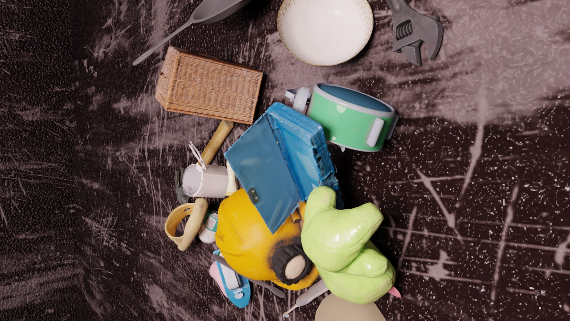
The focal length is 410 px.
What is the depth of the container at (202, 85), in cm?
83.8
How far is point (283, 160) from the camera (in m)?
0.55
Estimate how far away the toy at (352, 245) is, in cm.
56.8
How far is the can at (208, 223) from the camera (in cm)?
98.4
